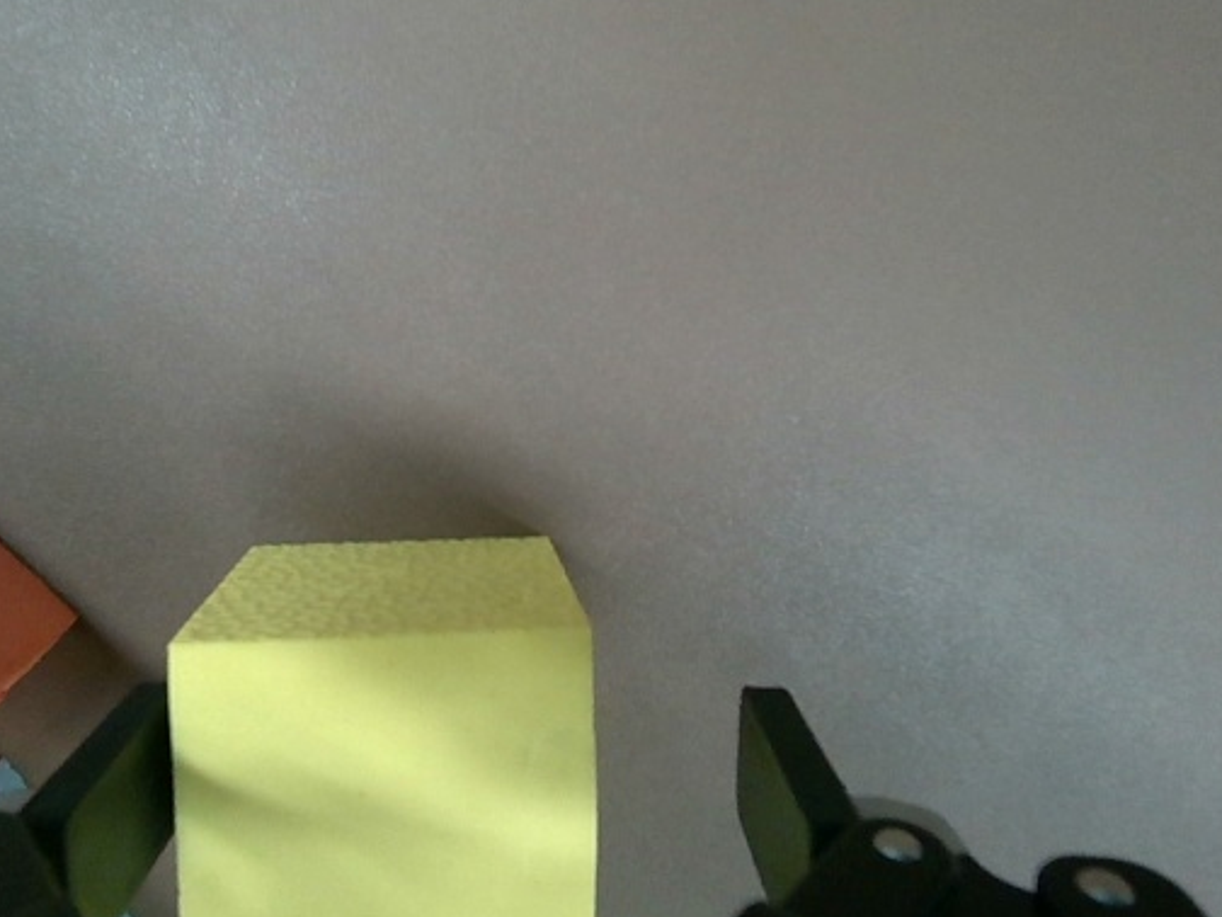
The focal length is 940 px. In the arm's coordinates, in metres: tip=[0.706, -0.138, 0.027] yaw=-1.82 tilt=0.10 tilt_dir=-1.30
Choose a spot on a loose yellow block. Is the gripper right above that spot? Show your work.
Loose yellow block: at (389, 748)
Spot straight below the gripper: (462, 746)
Error right in the image: about -0.011 m
Error up in the image: about 0.014 m
Image right, in the arm's axes = (cos(yaw), sin(yaw)) = (cos(-1.82), sin(-1.82)) = (-0.247, -0.969)
Image up, in the arm's axes = (-sin(yaw), cos(yaw)) = (0.969, -0.247)
Move = error right * image right + error up * image up = -0.011 * (-0.247, -0.969) + 0.014 * (0.969, -0.247) = (0.016, 0.007) m
New position = tip + move = (0.706, -0.138) + (0.016, 0.007) = (0.722, -0.131) m
Distance to move = sqrt(0.016^2 + 0.007^2) = 0.017 m
Lined up (within 0.02 m)? 0.017 < 0.02, so yes
